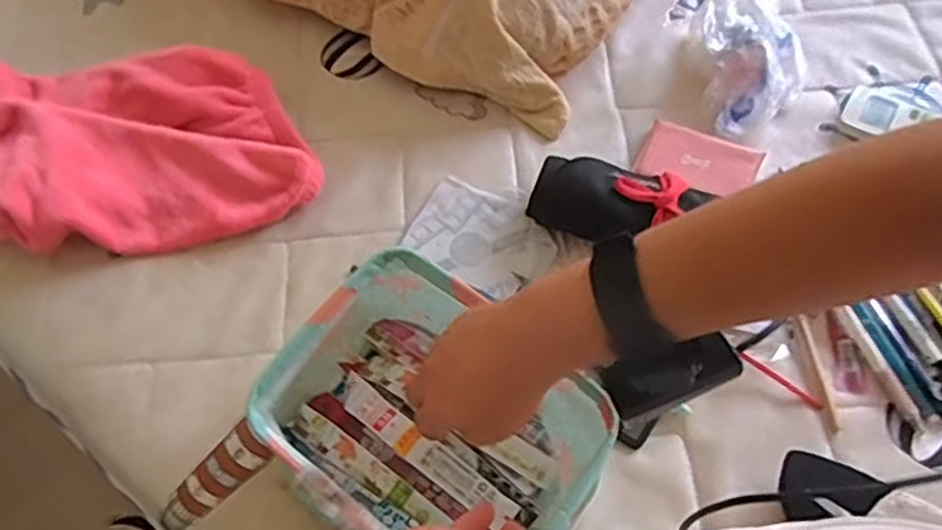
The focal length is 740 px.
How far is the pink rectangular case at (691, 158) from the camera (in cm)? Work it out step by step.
Edges: (641, 144), (758, 178)
True span ~ 10.9 cm
Apparent span = sqrt((758 - 641)**2 + (178 - 144)**2) = 122 px
Distance = focal length * true span / apparent span = 740 * 10.9 / 122 = 66.1 cm
